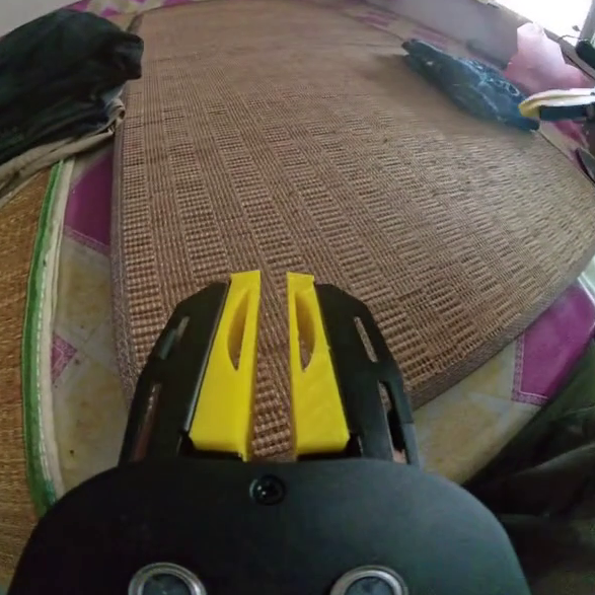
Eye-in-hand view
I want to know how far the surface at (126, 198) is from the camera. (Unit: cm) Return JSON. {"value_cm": 31}
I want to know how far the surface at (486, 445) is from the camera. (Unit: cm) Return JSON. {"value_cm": 24}
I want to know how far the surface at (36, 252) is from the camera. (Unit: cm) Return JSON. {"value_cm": 25}
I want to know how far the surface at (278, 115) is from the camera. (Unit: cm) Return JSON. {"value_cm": 42}
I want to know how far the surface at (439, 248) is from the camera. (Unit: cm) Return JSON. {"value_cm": 32}
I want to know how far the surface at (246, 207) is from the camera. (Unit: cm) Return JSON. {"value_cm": 32}
